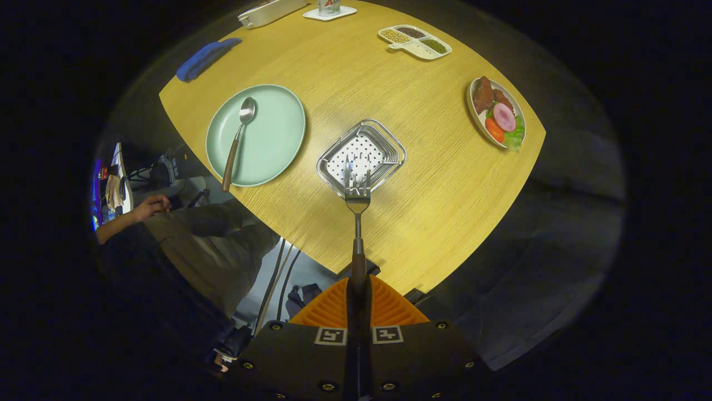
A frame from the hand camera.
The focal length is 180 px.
Going straight from the fork located at (x=358, y=195) to the spoon located at (x=238, y=140) covers 0.247 metres.
The estimated depth of the wooden table located at (x=434, y=195) from the camera is 0.305 metres.
The estimated depth of the pale green plate located at (x=281, y=128) from the camera is 0.255 metres.
The z-distance from the camera to the spoon located at (x=238, y=140) is 0.238 metres.
The depth of pixel (x=430, y=183) minus the depth of the fork located at (x=358, y=195) comes out to 0.136 metres.
The food plate located at (x=497, y=112) sits 0.242 metres from the camera.
Between pixel (x=486, y=222) and pixel (x=222, y=229), the nearer to the camera turns out to be pixel (x=486, y=222).
The camera is separated from pixel (x=285, y=133) by 0.257 metres.
